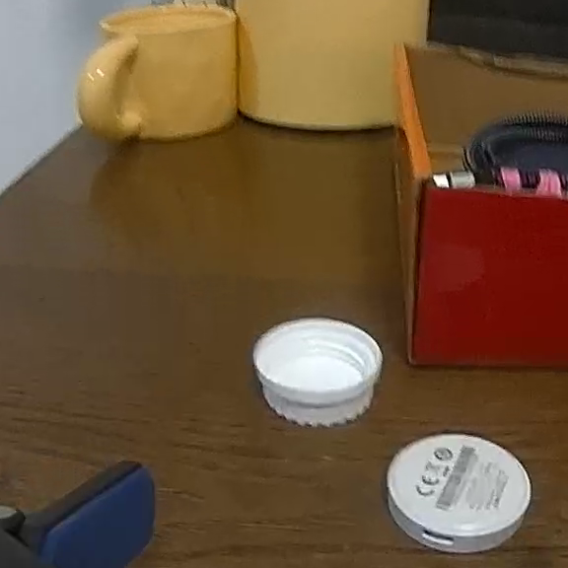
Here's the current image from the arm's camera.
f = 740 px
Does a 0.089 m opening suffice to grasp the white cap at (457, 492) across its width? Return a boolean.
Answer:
True
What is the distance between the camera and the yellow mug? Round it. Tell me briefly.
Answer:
Approximately 0.45 m.
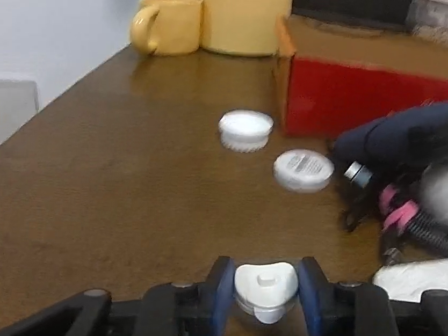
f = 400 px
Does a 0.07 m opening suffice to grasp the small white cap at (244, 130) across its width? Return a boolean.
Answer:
True
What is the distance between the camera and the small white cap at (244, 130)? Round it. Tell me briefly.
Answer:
Approximately 0.31 m.
